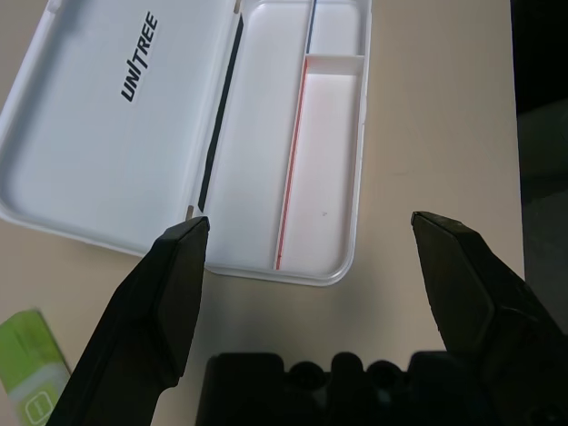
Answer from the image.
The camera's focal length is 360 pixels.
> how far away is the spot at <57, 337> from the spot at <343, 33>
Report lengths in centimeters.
Somewhere around 24.6 centimeters.
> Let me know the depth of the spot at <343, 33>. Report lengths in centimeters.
23.6 centimeters or so.
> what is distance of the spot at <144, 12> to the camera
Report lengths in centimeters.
The spot at <144, 12> sits about 18.7 centimeters away.
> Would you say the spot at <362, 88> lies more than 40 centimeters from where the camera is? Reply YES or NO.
NO
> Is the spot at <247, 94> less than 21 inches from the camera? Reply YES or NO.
YES
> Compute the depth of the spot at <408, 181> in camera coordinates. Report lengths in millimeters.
Roughly 201 millimeters from the viewpoint.
